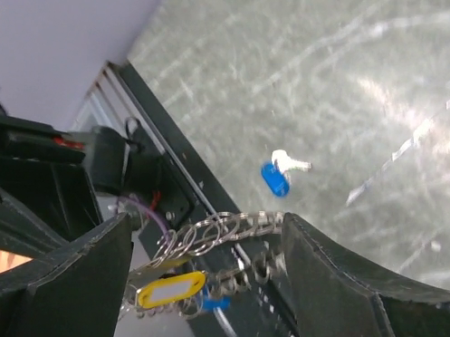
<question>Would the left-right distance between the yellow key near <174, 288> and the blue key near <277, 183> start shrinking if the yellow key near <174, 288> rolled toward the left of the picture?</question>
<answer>No.</answer>
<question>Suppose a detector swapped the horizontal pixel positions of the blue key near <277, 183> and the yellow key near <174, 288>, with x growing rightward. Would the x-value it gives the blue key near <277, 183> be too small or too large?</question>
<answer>Too small.</answer>
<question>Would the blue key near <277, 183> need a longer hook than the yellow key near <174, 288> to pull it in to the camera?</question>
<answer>Yes.</answer>
